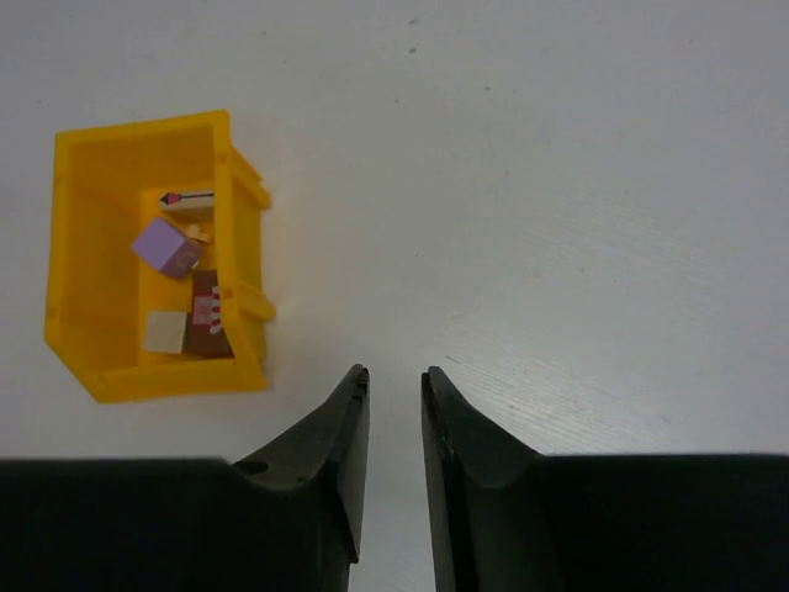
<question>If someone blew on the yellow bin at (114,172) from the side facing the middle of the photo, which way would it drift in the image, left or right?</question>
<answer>Left.</answer>
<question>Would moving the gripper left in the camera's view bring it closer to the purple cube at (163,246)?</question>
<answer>Yes.</answer>
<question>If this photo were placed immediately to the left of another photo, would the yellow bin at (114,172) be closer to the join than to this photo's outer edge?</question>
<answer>No.</answer>
